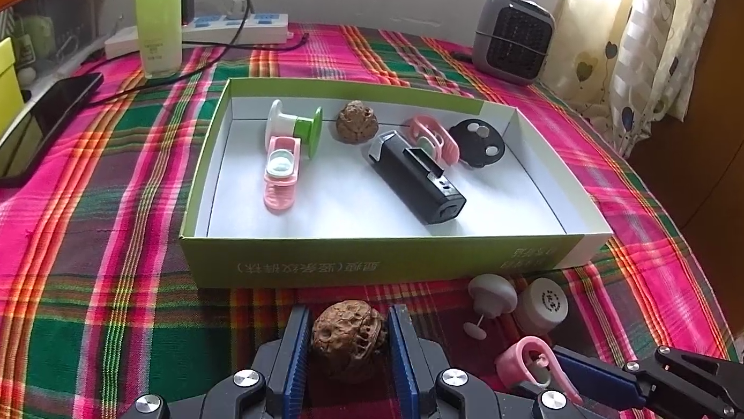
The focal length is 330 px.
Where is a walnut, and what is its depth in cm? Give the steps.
Pixel: (348, 338)
Edge pixels: (313, 323), (376, 354)
Apparent span = √((376 - 313)² + (354 - 323)²) = 70 px
True span ≈ 2.4 cm
Distance = focal length · true span / apparent span = 330 · 2.4 / 70 = 11.3 cm
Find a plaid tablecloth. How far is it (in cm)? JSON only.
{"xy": [80, 295], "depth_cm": 12.4}
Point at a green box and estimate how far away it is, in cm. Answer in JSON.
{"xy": [376, 266], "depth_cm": 14.3}
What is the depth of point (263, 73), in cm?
29.0
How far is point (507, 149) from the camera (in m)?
0.266
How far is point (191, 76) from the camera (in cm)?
28.2
